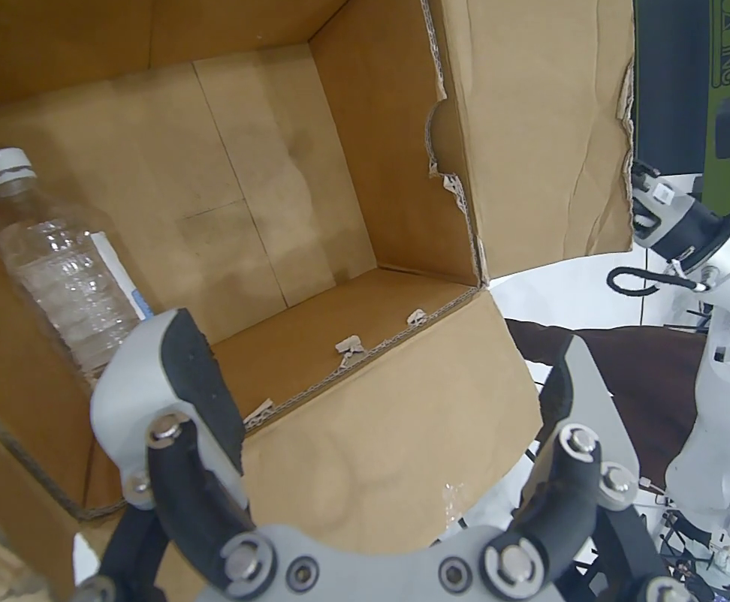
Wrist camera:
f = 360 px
deeper of the point at <607, 89> and the point at <213, 73> = The point at <213, 73>
the point at <344, 218> camera range = 385 millimetres
depth reading for the point at <368, 78> = 293 millimetres
camera depth of the point at <487, 232> = 278 millimetres
the point at <253, 428> depth value = 206 millimetres
